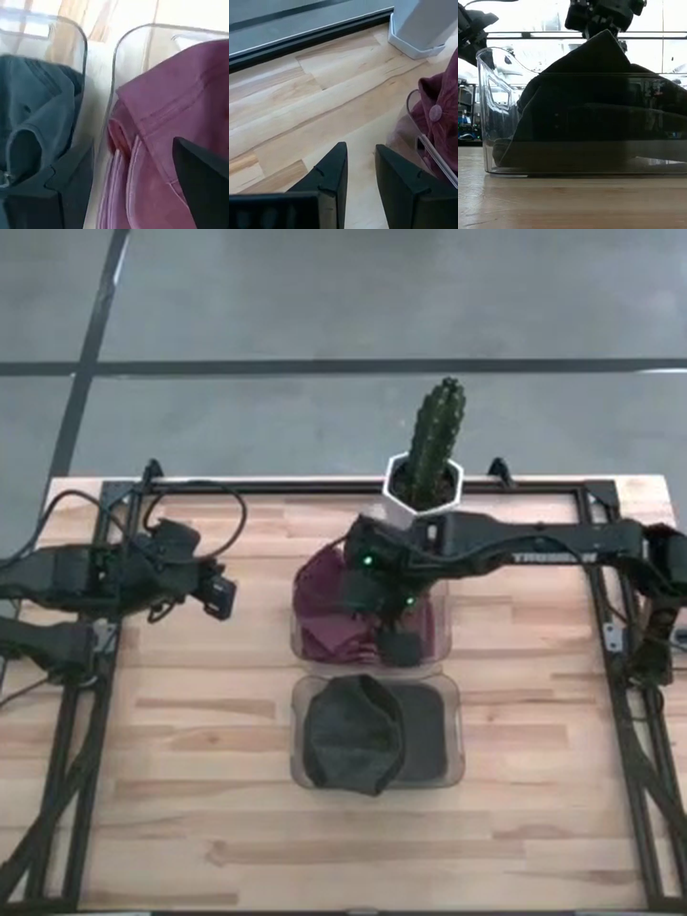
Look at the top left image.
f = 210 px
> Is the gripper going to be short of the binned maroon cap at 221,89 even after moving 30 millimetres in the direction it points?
yes
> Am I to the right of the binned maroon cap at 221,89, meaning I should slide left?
no
